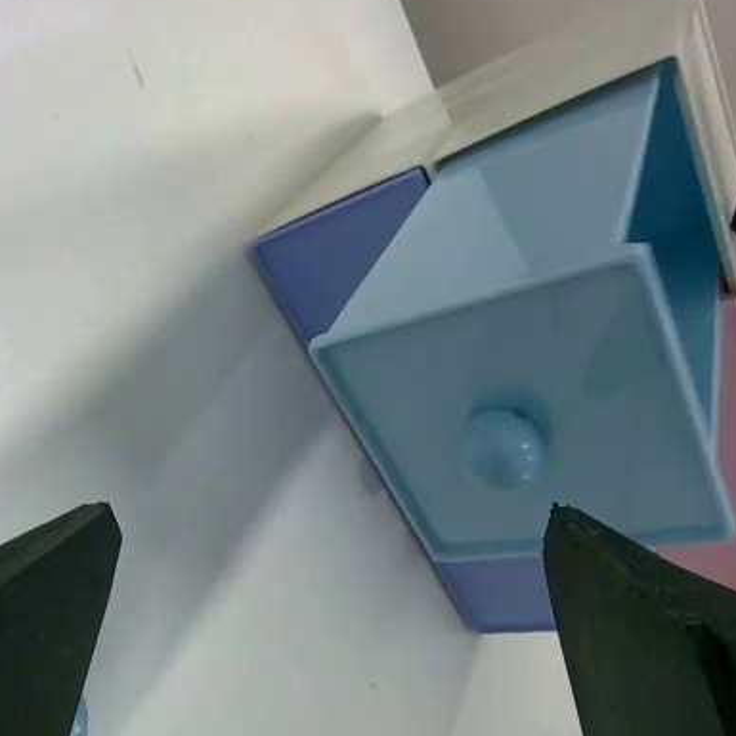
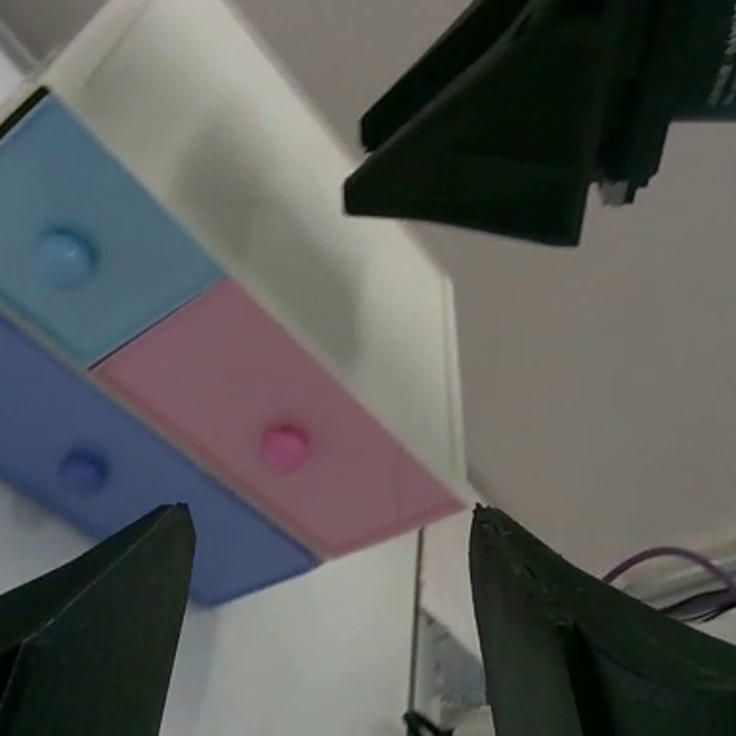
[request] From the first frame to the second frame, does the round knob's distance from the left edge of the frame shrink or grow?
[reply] shrink
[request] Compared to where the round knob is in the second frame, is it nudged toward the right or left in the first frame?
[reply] right
